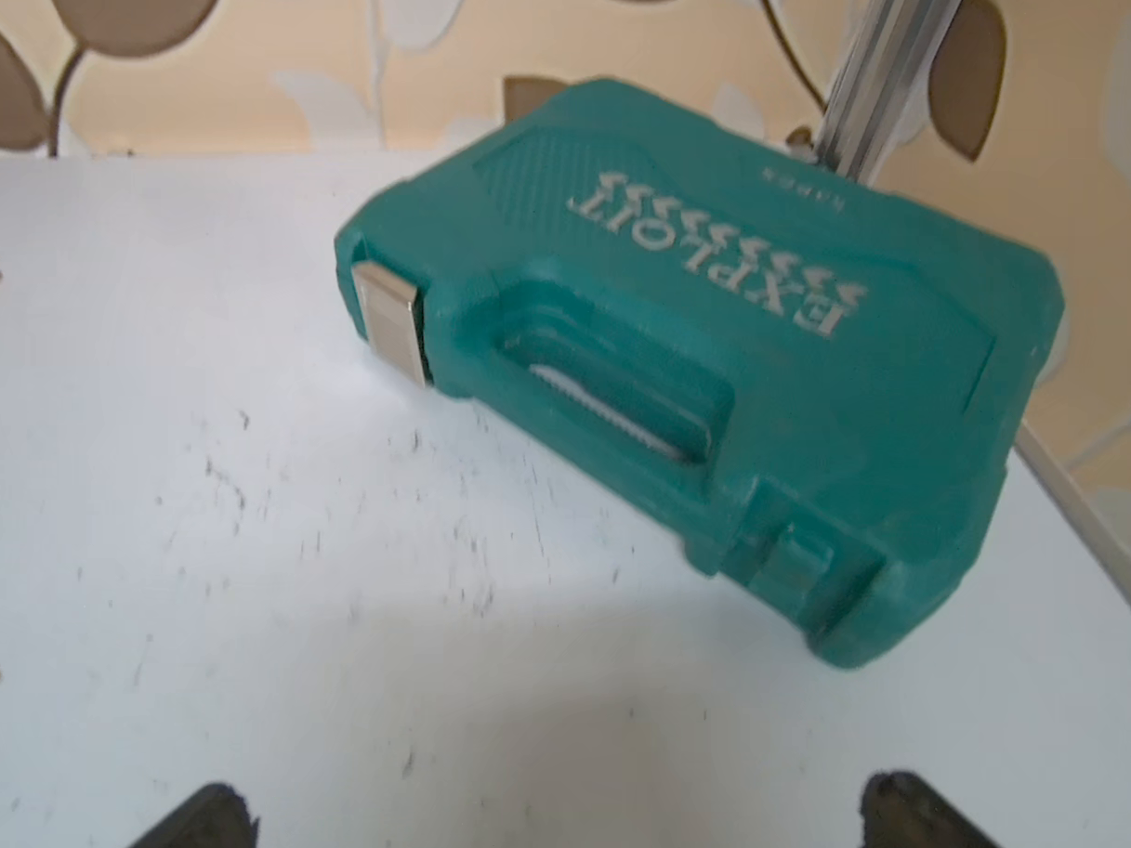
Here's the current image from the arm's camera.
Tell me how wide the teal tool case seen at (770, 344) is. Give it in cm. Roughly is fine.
24
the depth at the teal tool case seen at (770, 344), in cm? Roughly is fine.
21
